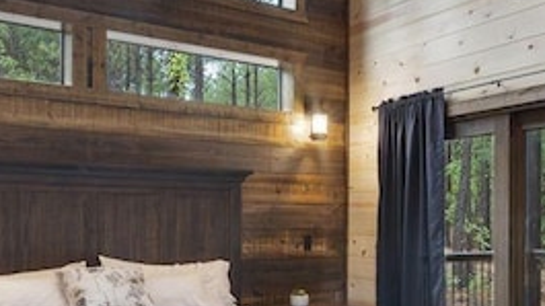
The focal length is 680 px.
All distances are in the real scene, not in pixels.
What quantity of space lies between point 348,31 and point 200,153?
65.1 inches

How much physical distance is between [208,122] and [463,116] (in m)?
1.69

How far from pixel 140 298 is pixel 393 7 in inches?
111

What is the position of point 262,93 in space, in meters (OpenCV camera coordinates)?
(-0.07, -0.42, 5.05)

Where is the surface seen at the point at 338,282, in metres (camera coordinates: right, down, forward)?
(0.52, 1.02, 5.21)

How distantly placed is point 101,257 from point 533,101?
8.85 feet

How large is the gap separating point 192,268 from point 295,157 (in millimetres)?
1310

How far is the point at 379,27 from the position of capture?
5.14 meters

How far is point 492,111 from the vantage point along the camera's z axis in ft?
13.8

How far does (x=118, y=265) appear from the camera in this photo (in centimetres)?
397

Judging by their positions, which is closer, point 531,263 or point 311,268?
point 531,263

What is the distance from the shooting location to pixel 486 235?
4.26 metres

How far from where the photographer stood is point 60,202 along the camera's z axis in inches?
157

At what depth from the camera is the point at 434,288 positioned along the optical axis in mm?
4418

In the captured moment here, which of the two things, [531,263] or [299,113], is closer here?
[531,263]

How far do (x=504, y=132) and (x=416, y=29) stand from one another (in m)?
1.05

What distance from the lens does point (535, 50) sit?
3924 mm

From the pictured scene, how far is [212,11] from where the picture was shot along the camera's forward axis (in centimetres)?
479

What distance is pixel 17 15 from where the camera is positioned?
13.5ft

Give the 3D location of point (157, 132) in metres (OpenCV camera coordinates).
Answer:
(-0.73, -0.12, 4.46)
